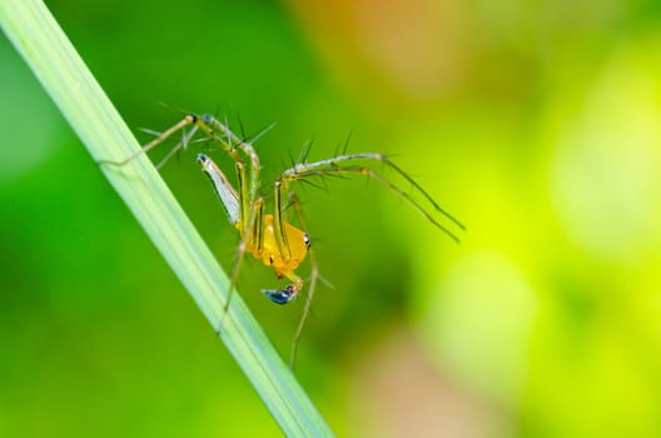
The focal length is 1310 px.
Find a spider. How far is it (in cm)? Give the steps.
Position in the image: (276, 224)
Edge pixels: (100, 162), (458, 239)
Size in pixels = √((458 − 100)² + (239 − 162)²) = 366 px
Physical size ≈ 2.0 cm
Depth = focal length × physical size ÷ size in pixels = 1310 × 2.0 ÷ 366 = 7.2 cm
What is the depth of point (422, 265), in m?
0.093
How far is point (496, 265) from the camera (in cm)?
9.3
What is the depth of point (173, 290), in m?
0.091
